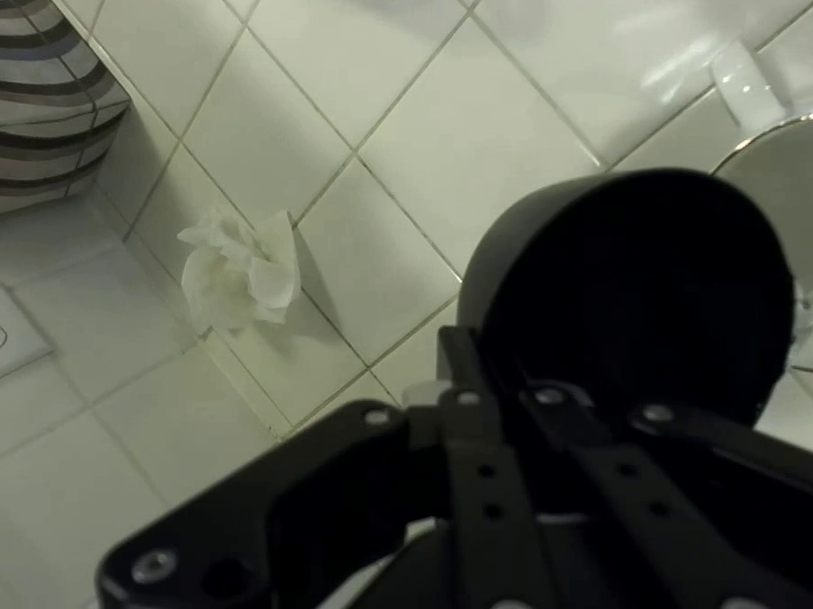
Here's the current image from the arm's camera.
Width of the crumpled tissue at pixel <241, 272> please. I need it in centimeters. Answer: 8.5 centimeters
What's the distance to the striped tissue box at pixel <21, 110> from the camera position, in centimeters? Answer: 44.5 centimeters
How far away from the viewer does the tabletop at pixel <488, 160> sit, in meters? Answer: 0.377 meters
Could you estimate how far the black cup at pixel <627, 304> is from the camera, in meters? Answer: 0.206 meters
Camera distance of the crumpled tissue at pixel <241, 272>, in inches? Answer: 19.3 inches
